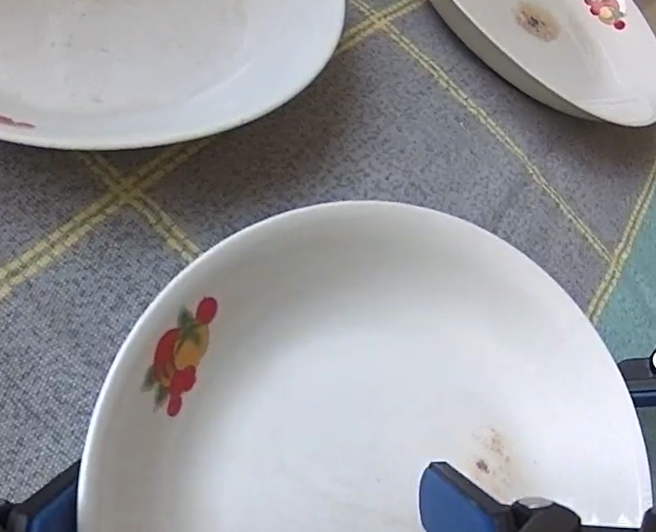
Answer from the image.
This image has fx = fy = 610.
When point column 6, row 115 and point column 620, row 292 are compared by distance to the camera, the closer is point column 6, row 115.
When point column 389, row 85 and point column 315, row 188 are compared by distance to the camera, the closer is point column 315, row 188.
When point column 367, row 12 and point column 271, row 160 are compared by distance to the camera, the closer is point column 271, row 160.
